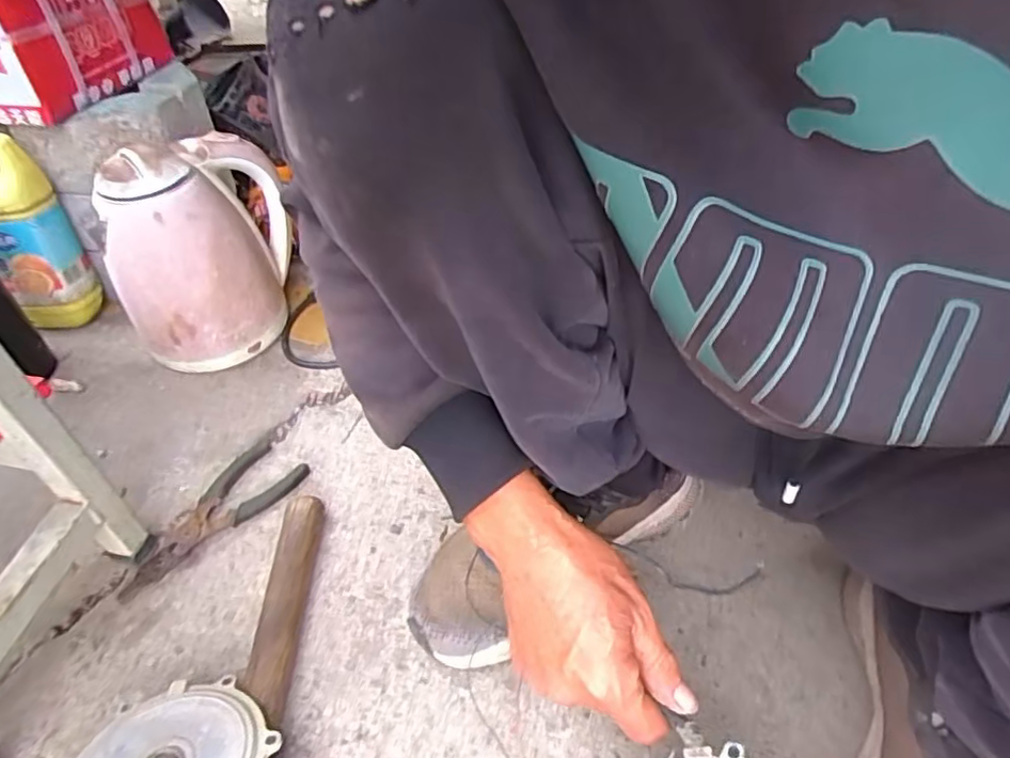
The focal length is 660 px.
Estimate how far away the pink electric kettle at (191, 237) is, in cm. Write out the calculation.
Opposite edges: (191, 137), (191, 373)
True size across the view ≈ 25.3 cm
Size in pixels = 373 - 137 = 236 px
Depth = focal length * true size / size in pixels = 660 * 25.3 / 236 = 70.8 cm
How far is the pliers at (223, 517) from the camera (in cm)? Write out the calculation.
Opposite edges: (118, 598), (309, 467)
True size across the view ≈ 20.6 cm
Size in pixels = sqrt((309 - 118)^2 + (598 - 467)^2) = 232 px
Depth = focal length * true size / size in pixels = 660 * 20.6 / 232 = 58.6 cm
